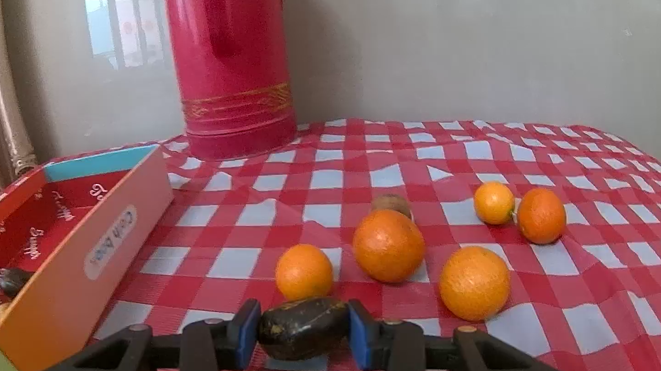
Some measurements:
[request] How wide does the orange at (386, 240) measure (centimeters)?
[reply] About 4.0 cm across.
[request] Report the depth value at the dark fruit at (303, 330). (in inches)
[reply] That's 4.7 in.
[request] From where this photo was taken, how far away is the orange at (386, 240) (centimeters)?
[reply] Close to 17.4 cm.
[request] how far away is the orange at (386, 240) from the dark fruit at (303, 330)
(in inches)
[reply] Roughly 3.0 in.
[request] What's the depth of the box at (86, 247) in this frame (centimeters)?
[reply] 17.4 cm from the camera.
